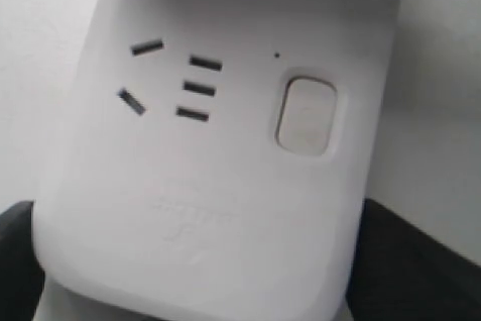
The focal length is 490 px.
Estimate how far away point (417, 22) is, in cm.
14.6
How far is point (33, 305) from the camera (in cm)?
11.5
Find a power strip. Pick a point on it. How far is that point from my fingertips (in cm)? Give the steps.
Where the fingertips would meet: at (197, 256), depth ≈ 12.0 cm
Power strip: at (200, 199), depth ≈ 10.8 cm
Ahead = object depth − fingertip depth = 10.8 − 12.0 = -1.2 cm
Right of the fingertips ≈ 0.0 cm
Down from the fingertips ≈ -1.6 cm
Straight-line distance = √(ahead² + right² + down²) = √((-1.2)² + 0.0² + (-1.6)²) = 2.0 cm
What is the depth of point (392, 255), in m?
0.096
